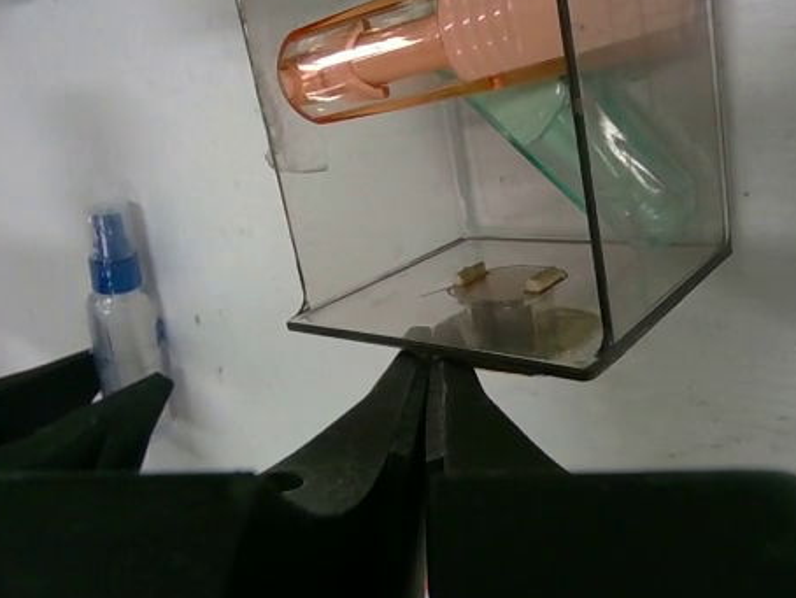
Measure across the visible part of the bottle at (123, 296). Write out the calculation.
True size ≈ 2.8 cm
Edges: (89, 303), (146, 293)
Size in the image = √((146 − 89)² + (303 − 293)²) = 58 px
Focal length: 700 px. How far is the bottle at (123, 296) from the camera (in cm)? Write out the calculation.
Distance = focal length × true size / size in the image = 700 × 2.8 / 58 = 33.8 cm
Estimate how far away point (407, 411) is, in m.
0.10
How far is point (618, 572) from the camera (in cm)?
3.1
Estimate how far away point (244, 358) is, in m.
0.32
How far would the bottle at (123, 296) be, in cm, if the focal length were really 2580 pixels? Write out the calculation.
Distance = focal length × true size / size in the image = 2580 × 2.8 / 58 = 124.6 cm
